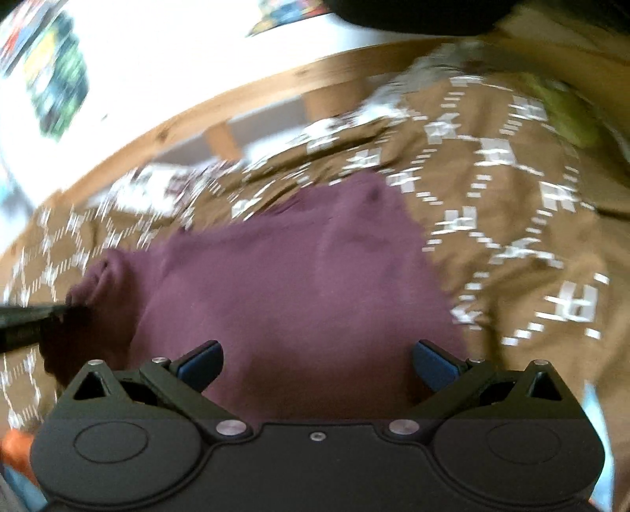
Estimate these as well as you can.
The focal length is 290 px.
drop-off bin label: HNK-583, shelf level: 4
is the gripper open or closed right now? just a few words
it's open

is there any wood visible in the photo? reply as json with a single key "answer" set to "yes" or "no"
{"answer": "yes"}

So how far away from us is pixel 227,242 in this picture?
323 mm

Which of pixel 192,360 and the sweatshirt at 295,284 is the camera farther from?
The sweatshirt at 295,284

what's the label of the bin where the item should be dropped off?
the drop-off bin label is HNK-583.

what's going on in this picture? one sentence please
a robot gripper is facing a purple piece of fabric lying on a brown cover with a white pattern, with a wooden rail and a white wall behind it.

